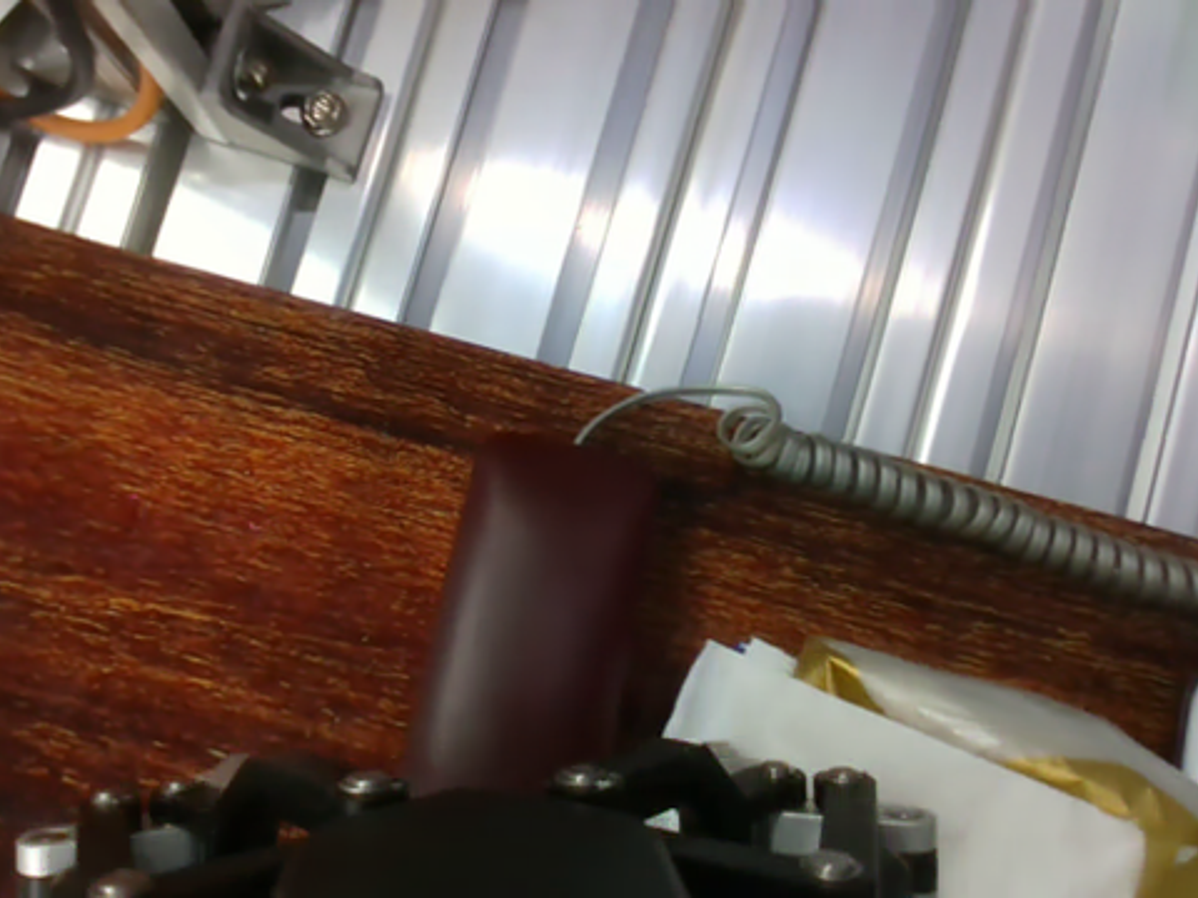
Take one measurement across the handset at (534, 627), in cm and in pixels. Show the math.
Actual size ≈ 4.7 cm
Endpoints: (443, 606), (630, 651)
Size in pixels = √((630 - 443)² + (651 - 606)²) = 192 px
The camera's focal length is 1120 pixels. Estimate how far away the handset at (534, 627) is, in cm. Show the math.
Depth = focal length · actual size / size in pixels = 1120 · 4.7 / 192 = 27.4 cm
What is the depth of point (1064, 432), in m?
0.301
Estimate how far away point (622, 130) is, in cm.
31.2
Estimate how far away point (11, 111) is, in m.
0.309
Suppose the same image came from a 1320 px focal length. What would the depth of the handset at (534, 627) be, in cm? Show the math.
Depth = focal length · actual size / size in pixels = 1320 · 4.7 / 192 = 32.3 cm
